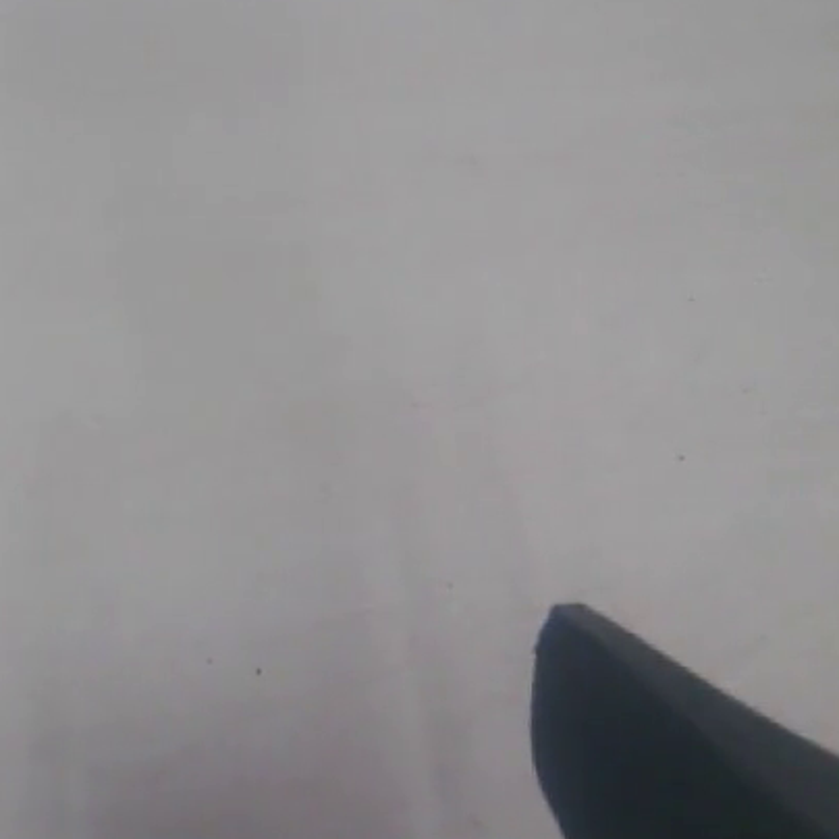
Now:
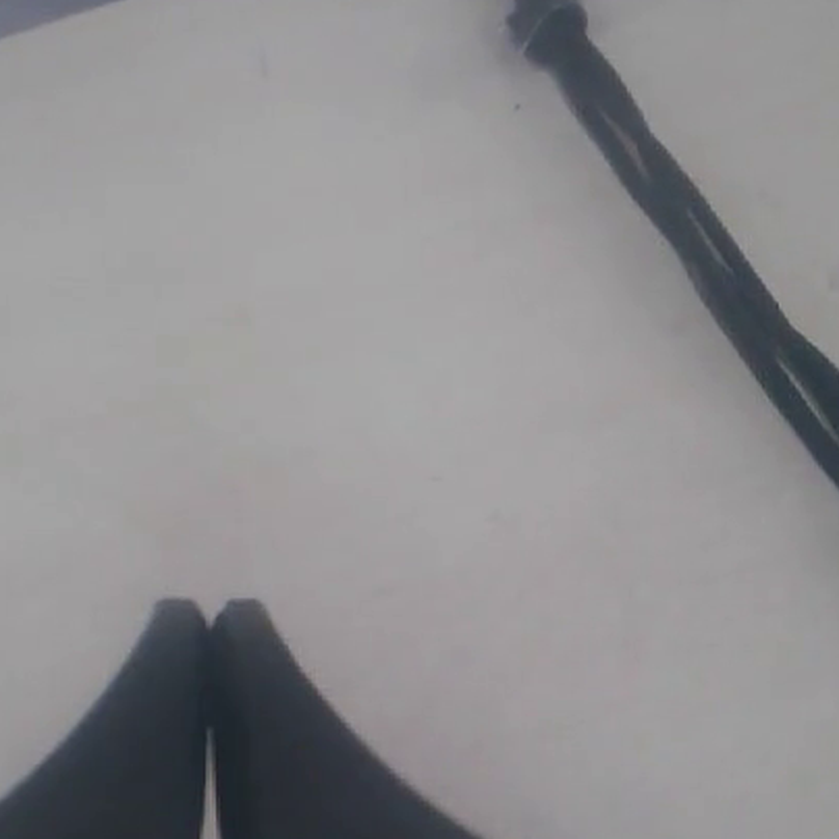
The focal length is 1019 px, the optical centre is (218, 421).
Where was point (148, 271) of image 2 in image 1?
[330, 50]
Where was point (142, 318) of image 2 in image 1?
[312, 120]
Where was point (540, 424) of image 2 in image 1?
[818, 406]
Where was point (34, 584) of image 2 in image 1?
[122, 462]
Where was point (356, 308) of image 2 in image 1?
[603, 178]
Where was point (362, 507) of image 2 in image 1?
[565, 463]
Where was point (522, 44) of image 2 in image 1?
out of view
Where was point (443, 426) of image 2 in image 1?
[690, 377]
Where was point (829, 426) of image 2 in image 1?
out of view
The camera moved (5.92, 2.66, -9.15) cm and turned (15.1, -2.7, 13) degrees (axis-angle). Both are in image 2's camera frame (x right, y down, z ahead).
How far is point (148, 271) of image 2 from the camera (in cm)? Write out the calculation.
In image 1: (330, 50)
Lens distortion: small
Without the rotation = (330, 50) rotated by (-15.1, 2.7, -13) degrees = (318, 311)
Shift in x = 318 - 148 = 170 px
Pixels from centre = 318 - 218 = 100 px
Depth = (focal length * move right - pixels from centre * move ahead) / shift = (1019 * 5.92 - 100 * (-9.15)) / 170 = (6032.48 - (-915)) / 170 = 6947.48 / 170 = 40.9 cm
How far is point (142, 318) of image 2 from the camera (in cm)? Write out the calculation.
In image 1: (312, 120)
Lens distortion: small
Without the rotation = (312, 120) rotated by (-15.1, 2.7, -13) degrees = (318, 376)
Shift in x = 318 - 142 = 176 px
Pixels from centre = 318 - 218 = 100 px
Depth = (focal length * move right - pixels from centre * move ahead) / shift = (1019 * 5.92 - 100 * (-9.15)) / 176 = (6032.48 - (-915)) / 176 = 6947.48 / 176 = 39.5 cm
